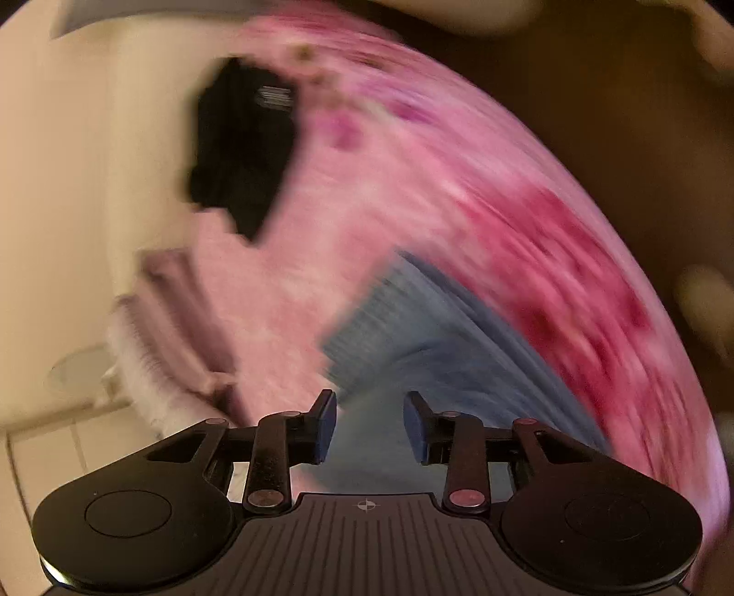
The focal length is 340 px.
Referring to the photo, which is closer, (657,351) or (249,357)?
(657,351)

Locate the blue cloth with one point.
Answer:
(422, 339)

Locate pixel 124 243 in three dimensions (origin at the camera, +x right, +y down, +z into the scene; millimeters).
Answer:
(-698, -200, 790)

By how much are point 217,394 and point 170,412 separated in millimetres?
147

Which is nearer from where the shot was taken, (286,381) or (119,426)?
(286,381)

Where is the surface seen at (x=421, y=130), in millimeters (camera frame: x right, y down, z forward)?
(57, -191, 321)

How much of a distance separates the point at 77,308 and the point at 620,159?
175.2cm

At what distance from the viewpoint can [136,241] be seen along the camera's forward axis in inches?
31.23

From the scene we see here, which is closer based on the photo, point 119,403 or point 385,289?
point 385,289

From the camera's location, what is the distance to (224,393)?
2.781 feet

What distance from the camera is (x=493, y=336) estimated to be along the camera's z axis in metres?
0.267

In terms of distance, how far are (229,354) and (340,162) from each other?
0.637 metres

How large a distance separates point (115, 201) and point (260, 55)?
56.8cm

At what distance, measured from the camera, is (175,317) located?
83.5 centimetres

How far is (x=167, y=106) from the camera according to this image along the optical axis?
0.527m

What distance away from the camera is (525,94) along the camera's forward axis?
2.035ft

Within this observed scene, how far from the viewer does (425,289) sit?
0.946 ft

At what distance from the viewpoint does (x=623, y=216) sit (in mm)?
553
